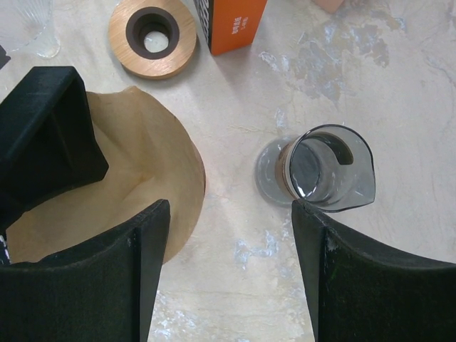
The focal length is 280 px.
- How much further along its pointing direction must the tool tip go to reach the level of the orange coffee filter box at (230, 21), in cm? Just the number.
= 21.1
